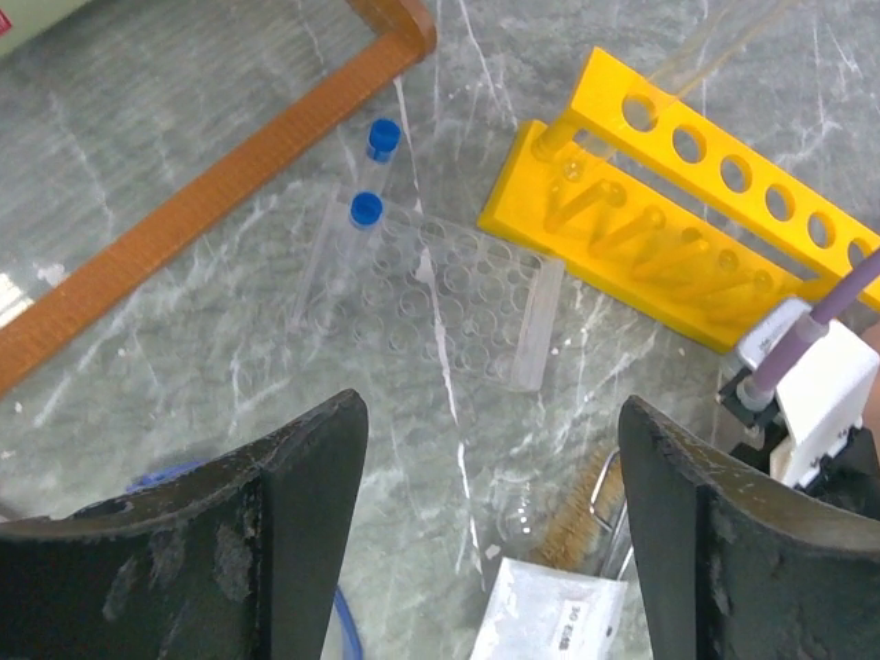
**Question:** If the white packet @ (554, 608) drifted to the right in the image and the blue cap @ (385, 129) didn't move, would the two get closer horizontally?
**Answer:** no

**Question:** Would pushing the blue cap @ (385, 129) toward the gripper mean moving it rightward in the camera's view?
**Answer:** yes

